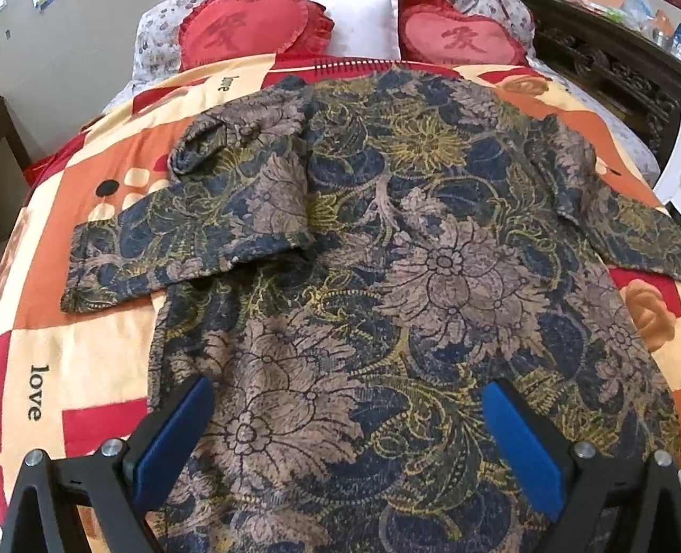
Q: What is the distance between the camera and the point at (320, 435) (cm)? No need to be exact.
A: 18
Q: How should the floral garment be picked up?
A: Pinch the fabric gently
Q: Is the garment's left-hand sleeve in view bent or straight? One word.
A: Bent
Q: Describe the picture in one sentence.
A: A dark floral long-sleeved garment lies on a colorful bed with pillows at the far end, with two blue-padded gripper fingers in front.
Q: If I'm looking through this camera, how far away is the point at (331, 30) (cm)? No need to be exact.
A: 63
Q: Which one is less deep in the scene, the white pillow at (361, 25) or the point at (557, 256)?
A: point at (557, 256)
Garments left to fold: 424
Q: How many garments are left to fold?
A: 424 garments
